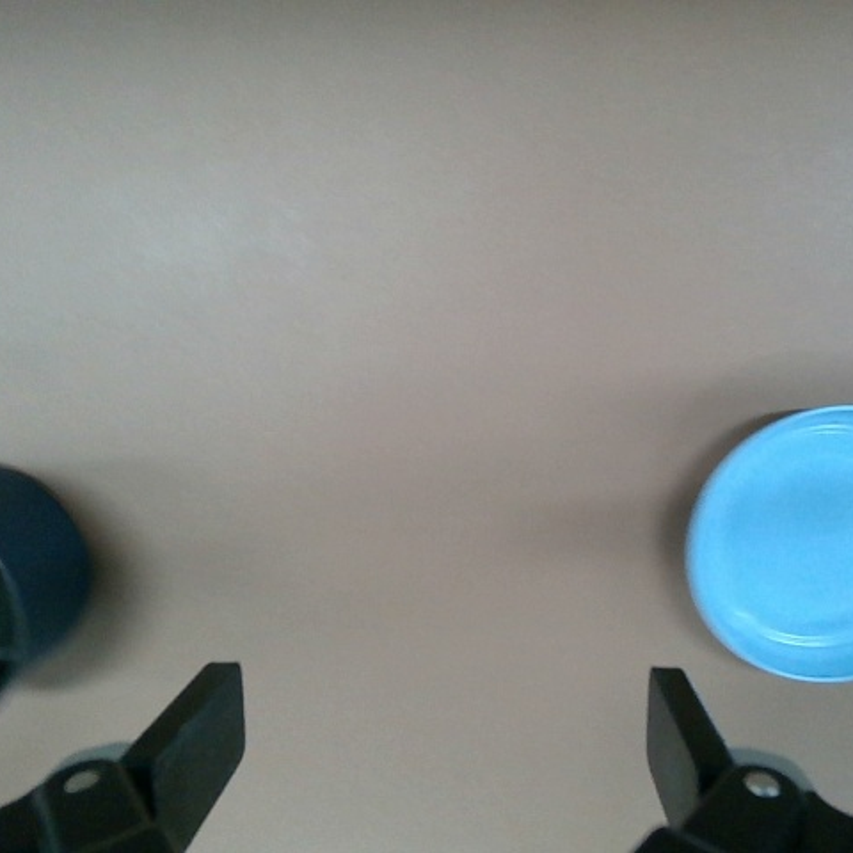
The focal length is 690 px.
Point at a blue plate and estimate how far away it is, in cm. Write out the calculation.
Pixel: (837, 550)
Edge pixels: (838, 407), (838, 679)
Size in the image = 679 - 407 = 272 px
True size ≈ 19.6 cm
Distance = focal length · true size / size in the image = 690 · 19.6 / 272 = 49.7 cm
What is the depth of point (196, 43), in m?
0.44
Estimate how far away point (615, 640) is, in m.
0.51
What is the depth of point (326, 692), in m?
0.53
